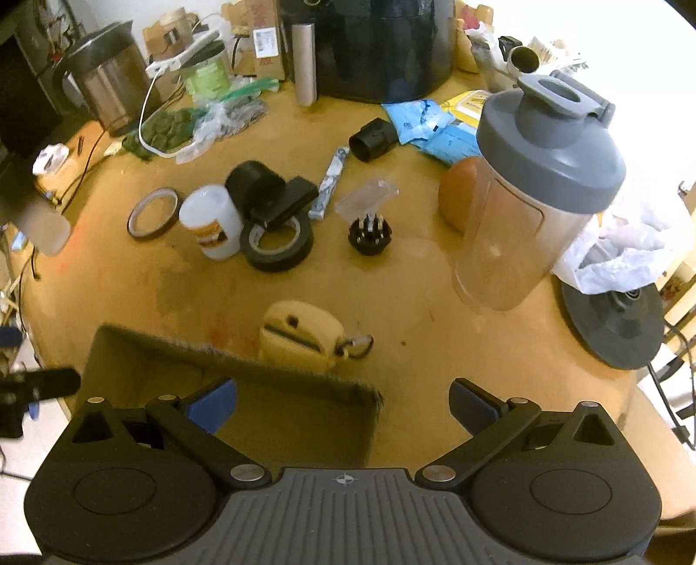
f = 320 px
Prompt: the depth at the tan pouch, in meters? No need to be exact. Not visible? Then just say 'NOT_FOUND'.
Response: 0.24 m

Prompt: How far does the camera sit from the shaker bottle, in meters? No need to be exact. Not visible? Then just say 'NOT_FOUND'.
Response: 0.13 m

